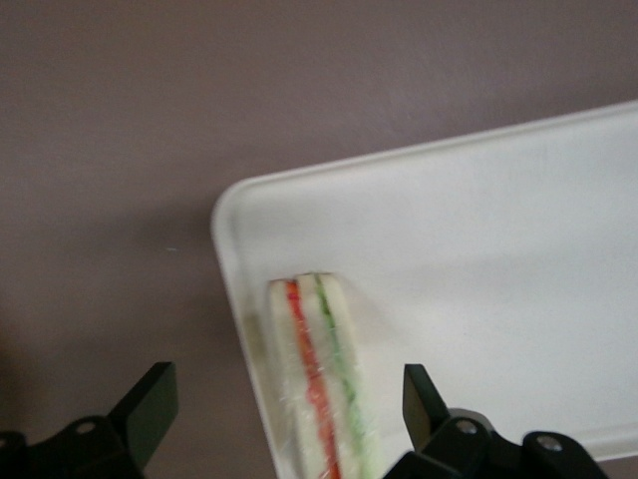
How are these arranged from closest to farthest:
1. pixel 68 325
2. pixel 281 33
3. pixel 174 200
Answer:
1. pixel 281 33
2. pixel 174 200
3. pixel 68 325

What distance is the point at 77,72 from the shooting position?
254mm

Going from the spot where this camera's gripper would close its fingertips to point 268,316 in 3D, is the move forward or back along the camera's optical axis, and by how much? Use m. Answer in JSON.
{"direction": "forward", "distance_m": 0.122}

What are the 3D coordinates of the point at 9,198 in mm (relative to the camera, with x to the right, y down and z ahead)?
(-220, -33, 271)

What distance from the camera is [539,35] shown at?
25.0cm

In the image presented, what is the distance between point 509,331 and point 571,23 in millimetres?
214

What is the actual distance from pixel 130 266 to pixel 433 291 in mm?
223

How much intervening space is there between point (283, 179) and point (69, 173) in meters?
0.150

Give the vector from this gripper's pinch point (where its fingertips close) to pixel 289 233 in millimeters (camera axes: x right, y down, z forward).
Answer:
(-11, -61, 110)

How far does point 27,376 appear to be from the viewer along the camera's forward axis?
0.300 metres

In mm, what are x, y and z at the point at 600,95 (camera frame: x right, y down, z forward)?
(187, -100, 257)

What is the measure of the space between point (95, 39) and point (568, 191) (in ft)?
1.099

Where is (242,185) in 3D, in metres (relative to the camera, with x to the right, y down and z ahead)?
(-0.054, -0.041, 0.265)

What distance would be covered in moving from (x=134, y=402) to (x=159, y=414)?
18mm

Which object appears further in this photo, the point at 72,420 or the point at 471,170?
the point at 72,420

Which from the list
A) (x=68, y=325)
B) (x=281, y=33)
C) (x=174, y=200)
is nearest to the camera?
(x=281, y=33)

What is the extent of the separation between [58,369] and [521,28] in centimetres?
41.3

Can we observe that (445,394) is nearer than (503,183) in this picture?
No

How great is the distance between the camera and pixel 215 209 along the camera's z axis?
0.889ft

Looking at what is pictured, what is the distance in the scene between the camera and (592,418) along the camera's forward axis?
0.307m

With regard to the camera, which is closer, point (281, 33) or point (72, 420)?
point (281, 33)

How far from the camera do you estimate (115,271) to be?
28.2cm

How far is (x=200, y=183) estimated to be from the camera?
269 millimetres

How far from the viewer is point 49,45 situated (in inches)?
9.85

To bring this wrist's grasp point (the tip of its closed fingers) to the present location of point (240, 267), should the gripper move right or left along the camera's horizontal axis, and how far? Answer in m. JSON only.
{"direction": "left", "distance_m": 0.046}

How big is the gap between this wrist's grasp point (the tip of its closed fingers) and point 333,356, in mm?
90

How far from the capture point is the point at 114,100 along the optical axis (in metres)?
0.257
